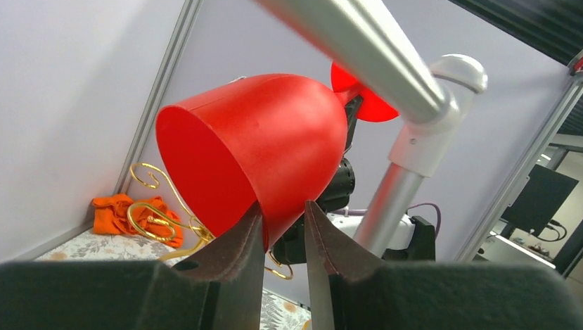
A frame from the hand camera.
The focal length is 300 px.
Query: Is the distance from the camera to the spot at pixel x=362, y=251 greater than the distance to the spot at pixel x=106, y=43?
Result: No.
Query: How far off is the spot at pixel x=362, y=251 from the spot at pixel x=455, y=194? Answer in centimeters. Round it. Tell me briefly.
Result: About 94 centimetres apart.
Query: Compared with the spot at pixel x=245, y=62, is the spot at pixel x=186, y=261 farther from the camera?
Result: No.
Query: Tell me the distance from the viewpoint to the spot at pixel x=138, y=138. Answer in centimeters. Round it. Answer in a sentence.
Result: That's 89 centimetres.
